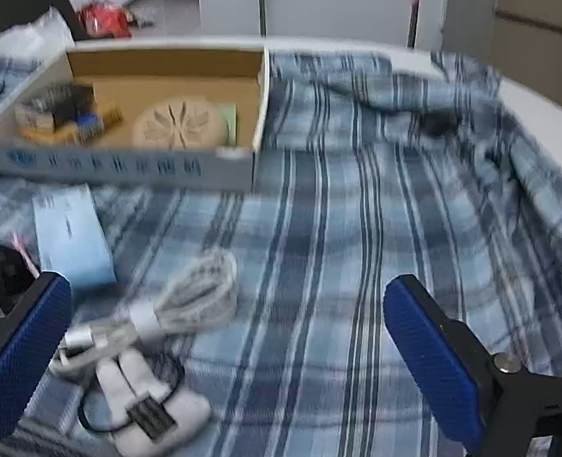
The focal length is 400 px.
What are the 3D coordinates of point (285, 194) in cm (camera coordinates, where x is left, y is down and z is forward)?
(-0.4, -2.5, 29.8)

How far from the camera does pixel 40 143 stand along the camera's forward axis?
260 mm

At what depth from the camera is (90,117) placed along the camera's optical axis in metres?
0.320

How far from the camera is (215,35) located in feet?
4.658

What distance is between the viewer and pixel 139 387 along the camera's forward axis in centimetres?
16.6

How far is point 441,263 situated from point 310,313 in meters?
0.096

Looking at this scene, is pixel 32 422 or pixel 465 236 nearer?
pixel 32 422

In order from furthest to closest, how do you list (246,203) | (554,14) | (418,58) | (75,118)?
(554,14), (418,58), (75,118), (246,203)

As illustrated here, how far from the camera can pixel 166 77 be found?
40.8cm

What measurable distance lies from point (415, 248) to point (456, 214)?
0.162ft

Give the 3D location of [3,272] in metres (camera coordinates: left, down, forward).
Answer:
(0.157, 0.032, 0.191)

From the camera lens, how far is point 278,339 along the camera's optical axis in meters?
0.213

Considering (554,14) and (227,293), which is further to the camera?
(554,14)

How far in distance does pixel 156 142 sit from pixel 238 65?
0.157 metres

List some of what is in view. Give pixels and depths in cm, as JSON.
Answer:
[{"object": "white gadget", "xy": [155, 414], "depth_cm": 15.5}]

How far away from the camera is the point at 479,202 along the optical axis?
0.912 ft

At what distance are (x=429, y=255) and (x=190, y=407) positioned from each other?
0.576 ft

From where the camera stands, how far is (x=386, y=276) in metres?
0.246
